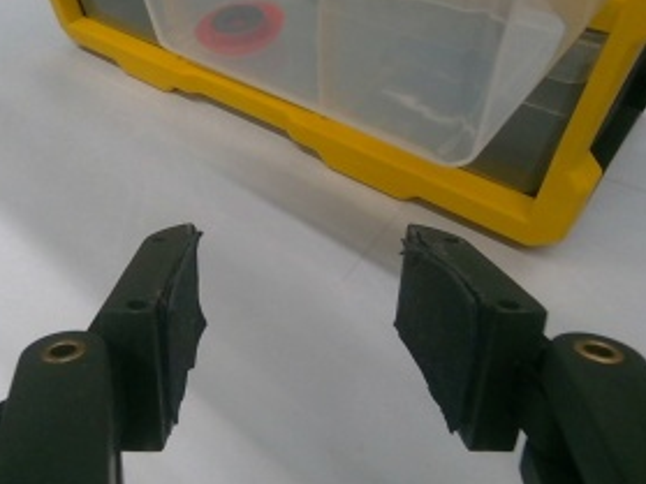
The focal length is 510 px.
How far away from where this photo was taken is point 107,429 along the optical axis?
0.178 feet

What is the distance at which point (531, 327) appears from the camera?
0.078 m

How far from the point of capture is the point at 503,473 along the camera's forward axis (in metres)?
0.194

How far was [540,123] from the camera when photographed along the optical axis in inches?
8.62

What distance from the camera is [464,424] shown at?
0.084 m

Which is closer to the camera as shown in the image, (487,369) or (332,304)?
(487,369)

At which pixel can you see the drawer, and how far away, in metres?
(420, 54), 0.119 metres

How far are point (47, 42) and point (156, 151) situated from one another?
196mm

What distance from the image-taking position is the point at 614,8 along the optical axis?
0.172 metres

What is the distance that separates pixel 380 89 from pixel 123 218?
0.197m

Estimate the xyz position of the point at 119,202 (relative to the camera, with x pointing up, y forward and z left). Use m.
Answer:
(0.023, 0.285, 0.120)

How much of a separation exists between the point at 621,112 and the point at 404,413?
15.8 cm

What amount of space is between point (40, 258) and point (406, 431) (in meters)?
0.206

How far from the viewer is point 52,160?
0.309 m

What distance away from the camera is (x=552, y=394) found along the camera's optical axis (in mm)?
72

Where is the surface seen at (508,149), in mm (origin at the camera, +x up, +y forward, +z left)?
(41, 236, -81)

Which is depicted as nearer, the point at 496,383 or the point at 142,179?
the point at 496,383

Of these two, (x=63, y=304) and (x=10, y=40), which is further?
(x=10, y=40)

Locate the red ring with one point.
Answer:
(241, 22)
